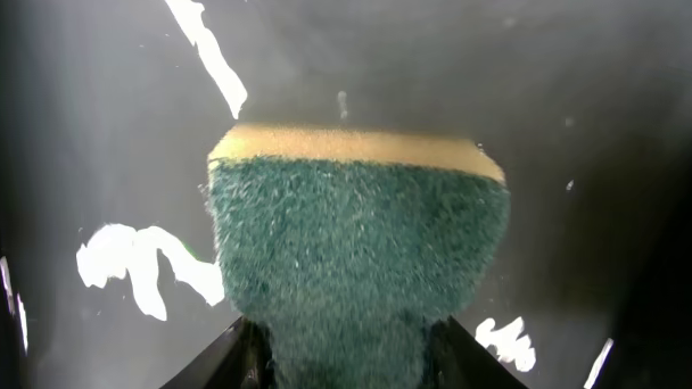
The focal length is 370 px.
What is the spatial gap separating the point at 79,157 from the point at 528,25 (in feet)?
0.359

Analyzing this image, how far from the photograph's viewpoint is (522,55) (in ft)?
0.270

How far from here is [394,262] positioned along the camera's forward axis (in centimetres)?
6.8

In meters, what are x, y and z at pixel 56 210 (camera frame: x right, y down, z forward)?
(-0.074, 0.004, 0.094)

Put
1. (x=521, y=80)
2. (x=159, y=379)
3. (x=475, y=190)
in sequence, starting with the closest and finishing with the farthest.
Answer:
1. (x=475, y=190)
2. (x=521, y=80)
3. (x=159, y=379)

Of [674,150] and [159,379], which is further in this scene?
[159,379]

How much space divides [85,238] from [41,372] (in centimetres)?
5.1

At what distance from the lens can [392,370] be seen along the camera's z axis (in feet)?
0.248

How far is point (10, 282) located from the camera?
10.0 cm

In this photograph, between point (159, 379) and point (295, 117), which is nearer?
point (295, 117)

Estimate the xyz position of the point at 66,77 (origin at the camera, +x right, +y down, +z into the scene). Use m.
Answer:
(-0.064, -0.027, 0.084)

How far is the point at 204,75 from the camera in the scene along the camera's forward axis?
0.276ft

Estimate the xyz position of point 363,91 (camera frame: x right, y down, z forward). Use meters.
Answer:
(0.004, -0.024, 0.085)

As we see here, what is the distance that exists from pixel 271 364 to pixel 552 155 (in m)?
0.081

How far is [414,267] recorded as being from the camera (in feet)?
0.223

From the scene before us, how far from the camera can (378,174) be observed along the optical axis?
0.206ft

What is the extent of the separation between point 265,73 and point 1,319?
0.099m

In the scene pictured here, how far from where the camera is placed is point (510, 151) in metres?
0.089

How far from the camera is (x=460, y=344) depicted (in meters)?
0.072

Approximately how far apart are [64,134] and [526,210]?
11.5 centimetres

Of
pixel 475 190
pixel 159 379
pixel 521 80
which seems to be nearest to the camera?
pixel 475 190

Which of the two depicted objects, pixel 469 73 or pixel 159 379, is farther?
pixel 159 379
